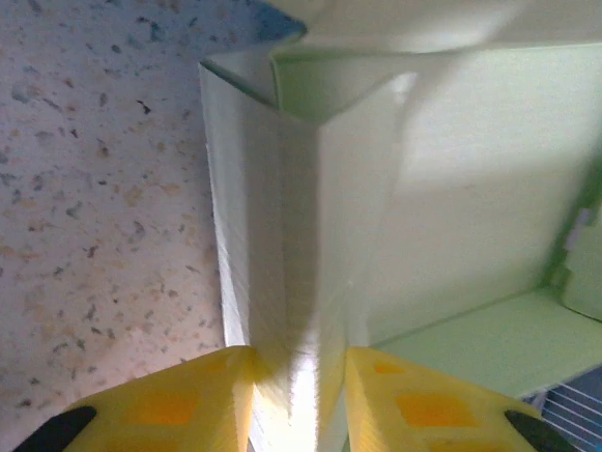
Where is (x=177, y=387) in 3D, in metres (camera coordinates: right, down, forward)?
(-0.022, 0.028, 0.071)

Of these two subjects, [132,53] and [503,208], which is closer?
[132,53]

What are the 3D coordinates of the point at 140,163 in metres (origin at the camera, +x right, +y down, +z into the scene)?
(-0.035, -0.014, 0.086)

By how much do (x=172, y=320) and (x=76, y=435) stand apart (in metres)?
0.047

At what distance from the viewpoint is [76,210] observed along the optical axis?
7.9cm

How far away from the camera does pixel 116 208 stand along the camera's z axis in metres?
0.085

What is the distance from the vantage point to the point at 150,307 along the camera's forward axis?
0.098 meters

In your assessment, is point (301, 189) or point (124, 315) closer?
point (301, 189)

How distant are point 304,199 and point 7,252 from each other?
0.184 ft

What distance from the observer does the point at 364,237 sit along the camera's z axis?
0.113 m

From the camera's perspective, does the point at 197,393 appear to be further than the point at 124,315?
No

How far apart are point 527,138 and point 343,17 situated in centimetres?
7.8

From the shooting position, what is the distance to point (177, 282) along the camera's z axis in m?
0.101

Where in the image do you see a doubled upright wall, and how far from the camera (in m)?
[283, 260], 0.070 m

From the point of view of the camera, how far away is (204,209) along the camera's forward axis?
0.332 ft

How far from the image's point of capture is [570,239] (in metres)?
0.161

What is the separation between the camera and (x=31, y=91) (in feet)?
0.225

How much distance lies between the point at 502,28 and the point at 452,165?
0.038 m
